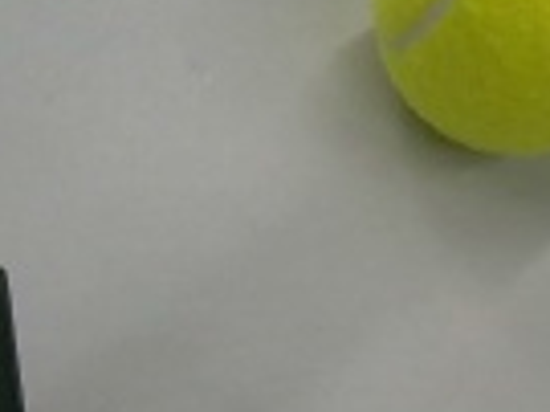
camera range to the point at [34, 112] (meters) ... 0.191
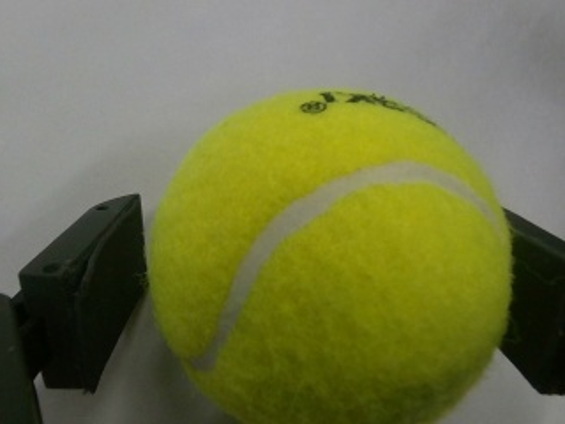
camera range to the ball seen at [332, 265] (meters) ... 0.043
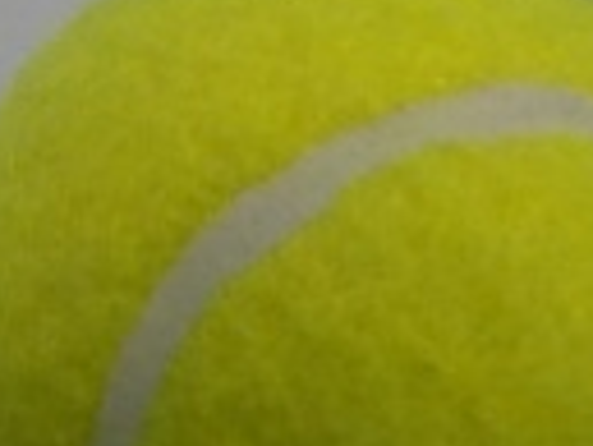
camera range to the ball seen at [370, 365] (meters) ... 0.055
